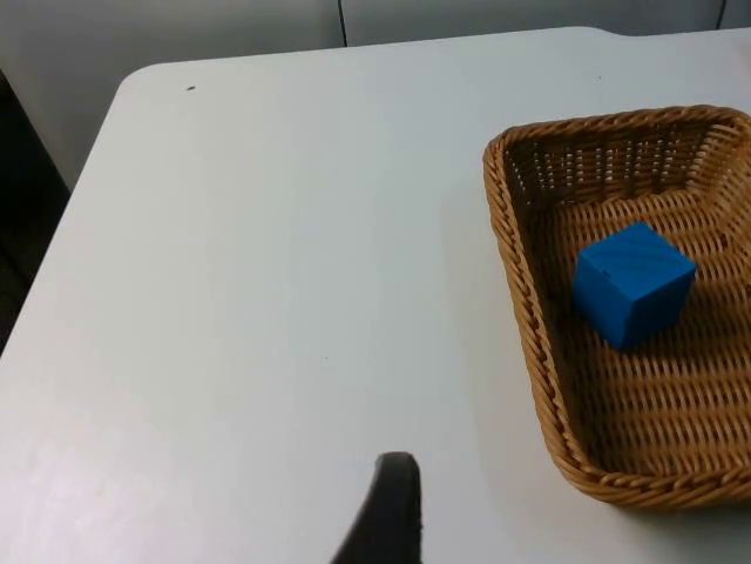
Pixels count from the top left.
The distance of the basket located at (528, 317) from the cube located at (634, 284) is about 68 mm.
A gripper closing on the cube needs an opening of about 73 mm.
